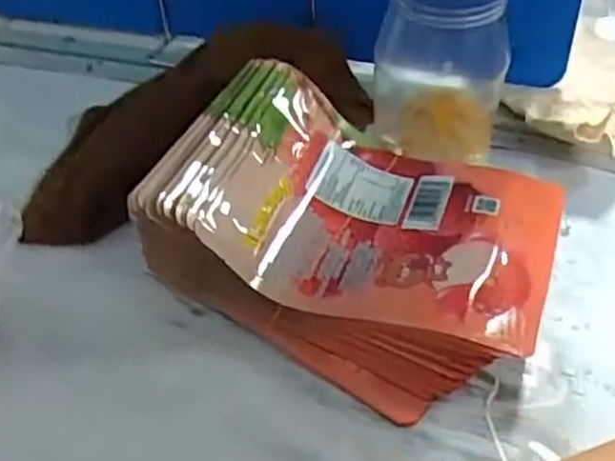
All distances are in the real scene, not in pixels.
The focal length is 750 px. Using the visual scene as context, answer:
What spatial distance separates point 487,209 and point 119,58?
15.36 inches

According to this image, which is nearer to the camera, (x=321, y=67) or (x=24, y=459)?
(x=24, y=459)

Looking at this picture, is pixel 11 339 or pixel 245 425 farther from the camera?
pixel 11 339

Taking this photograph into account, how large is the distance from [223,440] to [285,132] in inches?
7.90

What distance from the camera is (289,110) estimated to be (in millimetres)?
500

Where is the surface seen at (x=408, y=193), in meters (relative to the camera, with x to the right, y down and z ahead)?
(0.070, -0.026, 0.516)

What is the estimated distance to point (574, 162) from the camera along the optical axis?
582mm

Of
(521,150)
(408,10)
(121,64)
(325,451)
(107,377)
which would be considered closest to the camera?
(325,451)

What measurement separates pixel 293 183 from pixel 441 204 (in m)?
0.101

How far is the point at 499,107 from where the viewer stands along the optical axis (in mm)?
604

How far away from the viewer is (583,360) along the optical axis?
446 millimetres

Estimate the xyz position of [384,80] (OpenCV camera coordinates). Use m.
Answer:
(0.061, -0.119, 0.590)

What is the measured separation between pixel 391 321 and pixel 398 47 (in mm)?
250

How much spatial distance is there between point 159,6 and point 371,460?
19.33 inches

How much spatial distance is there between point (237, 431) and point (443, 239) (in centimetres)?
17.0

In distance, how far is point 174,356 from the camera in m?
0.466

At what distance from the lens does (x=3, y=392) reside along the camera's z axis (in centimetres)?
45.5

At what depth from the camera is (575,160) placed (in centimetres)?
58.4

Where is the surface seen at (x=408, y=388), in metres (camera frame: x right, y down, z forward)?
(0.058, 0.091, 0.428)

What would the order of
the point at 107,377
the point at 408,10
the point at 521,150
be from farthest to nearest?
1. the point at 521,150
2. the point at 408,10
3. the point at 107,377

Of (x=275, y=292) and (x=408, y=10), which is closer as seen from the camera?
(x=275, y=292)

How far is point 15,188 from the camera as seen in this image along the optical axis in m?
0.602

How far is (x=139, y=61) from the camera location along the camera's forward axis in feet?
2.270
